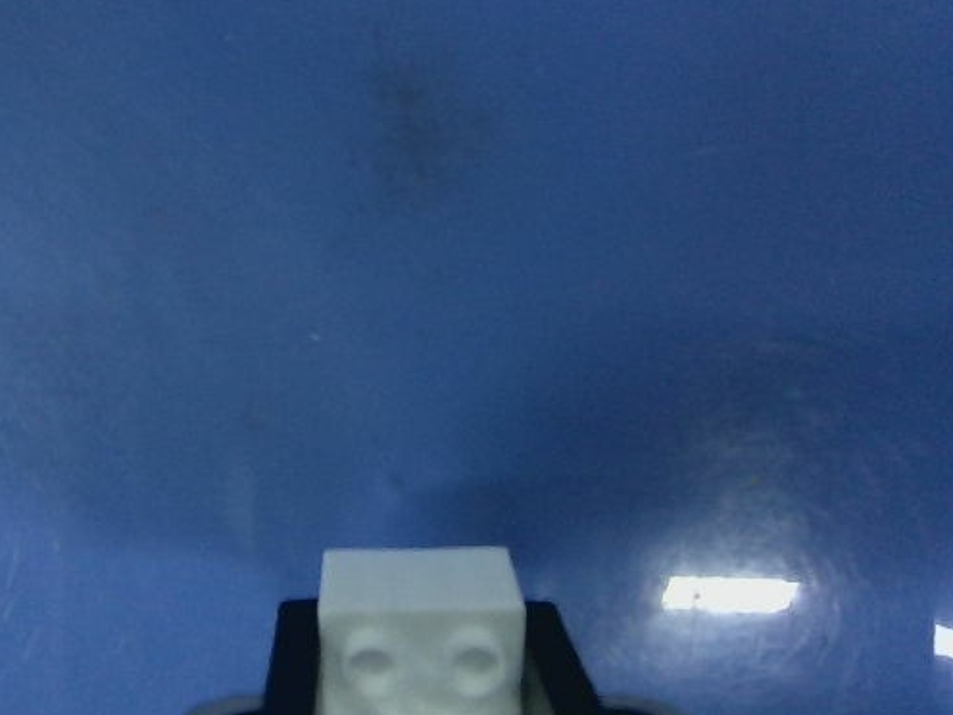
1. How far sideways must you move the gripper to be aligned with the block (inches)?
0.1 inches left
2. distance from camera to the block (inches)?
5.4 inches
